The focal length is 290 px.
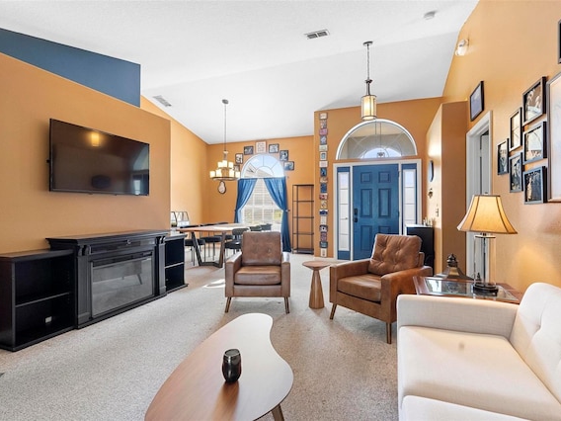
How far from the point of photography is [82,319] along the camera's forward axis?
2.85 m

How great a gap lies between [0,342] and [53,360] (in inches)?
25.2

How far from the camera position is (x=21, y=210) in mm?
2741

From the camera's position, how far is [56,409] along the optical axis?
5.61 ft

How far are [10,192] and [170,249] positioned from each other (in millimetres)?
1892

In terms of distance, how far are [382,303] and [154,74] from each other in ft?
15.4

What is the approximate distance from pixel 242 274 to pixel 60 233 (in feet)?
6.27

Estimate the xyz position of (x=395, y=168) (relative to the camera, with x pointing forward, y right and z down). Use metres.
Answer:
(5.92, 2.40, -0.88)

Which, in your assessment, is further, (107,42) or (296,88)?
(296,88)

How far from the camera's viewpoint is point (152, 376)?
2.03 metres

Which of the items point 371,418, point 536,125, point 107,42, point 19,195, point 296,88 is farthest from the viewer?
point 296,88

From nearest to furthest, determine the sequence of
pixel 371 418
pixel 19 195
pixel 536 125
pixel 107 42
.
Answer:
pixel 371 418, pixel 536 125, pixel 19 195, pixel 107 42

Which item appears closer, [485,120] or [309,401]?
[309,401]

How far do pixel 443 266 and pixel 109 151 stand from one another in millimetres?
4412

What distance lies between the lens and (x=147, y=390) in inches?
73.3

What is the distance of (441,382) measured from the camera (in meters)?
1.20

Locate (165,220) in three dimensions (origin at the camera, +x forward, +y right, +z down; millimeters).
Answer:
(4467, -1746, 156)

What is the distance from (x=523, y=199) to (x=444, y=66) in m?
3.82

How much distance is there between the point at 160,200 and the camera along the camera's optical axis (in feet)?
14.4

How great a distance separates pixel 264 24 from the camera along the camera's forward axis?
3.45 m

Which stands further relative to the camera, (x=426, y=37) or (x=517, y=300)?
(x=426, y=37)

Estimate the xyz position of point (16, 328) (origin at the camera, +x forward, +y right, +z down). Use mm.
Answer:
(2577, -2276, 1018)

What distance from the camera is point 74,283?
282 centimetres
